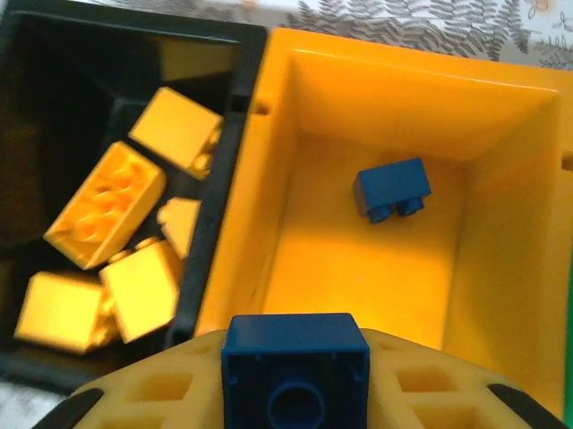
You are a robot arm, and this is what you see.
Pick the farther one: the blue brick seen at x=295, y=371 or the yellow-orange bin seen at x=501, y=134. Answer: yellow-orange bin
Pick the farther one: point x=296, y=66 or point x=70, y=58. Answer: point x=70, y=58
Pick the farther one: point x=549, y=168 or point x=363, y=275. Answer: point x=363, y=275
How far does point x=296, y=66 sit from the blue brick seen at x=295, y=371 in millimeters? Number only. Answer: 119
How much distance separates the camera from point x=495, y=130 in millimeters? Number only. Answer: 153
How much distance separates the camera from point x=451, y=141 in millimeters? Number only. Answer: 173
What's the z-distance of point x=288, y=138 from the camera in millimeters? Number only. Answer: 171
